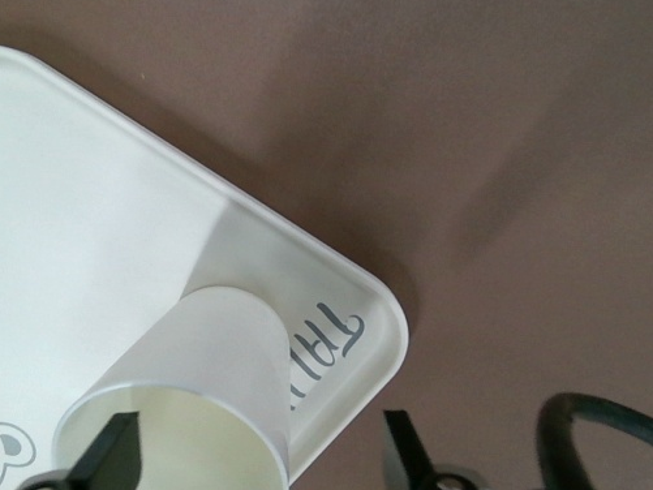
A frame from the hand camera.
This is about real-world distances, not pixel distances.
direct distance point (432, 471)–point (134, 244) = 6.1 inches
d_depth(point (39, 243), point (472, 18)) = 1.6 inches
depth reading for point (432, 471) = 4.7 inches
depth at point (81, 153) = 7.9 inches
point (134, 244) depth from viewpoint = 8.5 inches
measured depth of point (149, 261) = 8.6 inches
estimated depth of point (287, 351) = 8.4 inches
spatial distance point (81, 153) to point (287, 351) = 4.7 inches
